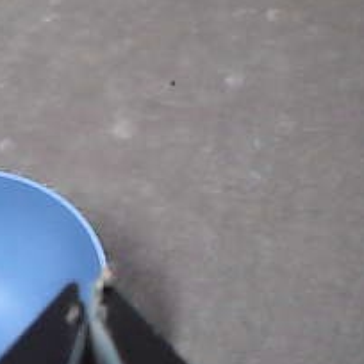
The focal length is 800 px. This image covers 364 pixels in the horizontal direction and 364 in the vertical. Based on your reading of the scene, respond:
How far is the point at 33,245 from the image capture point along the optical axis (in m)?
0.391

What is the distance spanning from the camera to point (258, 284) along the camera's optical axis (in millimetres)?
425

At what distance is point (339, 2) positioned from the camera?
0.609 meters

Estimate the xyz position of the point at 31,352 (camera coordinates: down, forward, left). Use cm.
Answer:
(2.2, 10.2, 1.9)

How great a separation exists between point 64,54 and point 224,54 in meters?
0.112

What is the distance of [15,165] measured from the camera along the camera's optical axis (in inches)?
19.02

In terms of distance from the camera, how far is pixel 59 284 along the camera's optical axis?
381mm

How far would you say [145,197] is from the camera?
0.466 metres

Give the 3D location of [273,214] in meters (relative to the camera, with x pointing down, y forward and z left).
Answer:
(0.018, 0.459, -0.051)

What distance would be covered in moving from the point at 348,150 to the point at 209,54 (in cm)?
12.5

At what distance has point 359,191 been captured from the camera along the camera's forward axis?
0.473 m

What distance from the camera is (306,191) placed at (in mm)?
472

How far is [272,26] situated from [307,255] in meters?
0.213

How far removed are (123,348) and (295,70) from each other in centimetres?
46.3

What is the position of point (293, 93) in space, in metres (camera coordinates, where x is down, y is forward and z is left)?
(-0.058, 0.534, -0.072)

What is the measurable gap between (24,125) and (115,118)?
5.9 centimetres

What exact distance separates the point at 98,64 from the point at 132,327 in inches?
17.91

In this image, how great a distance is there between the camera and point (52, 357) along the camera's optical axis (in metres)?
0.102
